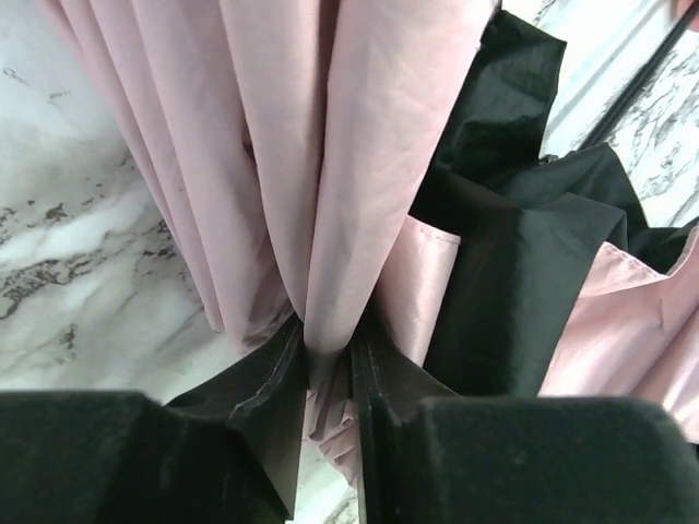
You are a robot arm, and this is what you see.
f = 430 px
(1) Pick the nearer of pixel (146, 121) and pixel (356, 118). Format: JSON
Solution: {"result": "pixel (356, 118)"}
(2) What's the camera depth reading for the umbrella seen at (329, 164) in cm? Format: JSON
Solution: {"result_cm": 9.5}
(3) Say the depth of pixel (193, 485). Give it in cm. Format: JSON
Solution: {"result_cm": 4.1}
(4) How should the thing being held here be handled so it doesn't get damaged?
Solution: Grip the folds gently and lift slowly, so the thin cloth doesn't snag or tear.
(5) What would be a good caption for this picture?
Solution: A dark gripper pinches folds of pink and black fabric above a marble-patterned surface.
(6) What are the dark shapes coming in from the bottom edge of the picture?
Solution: They are the two jaws of a gripper.
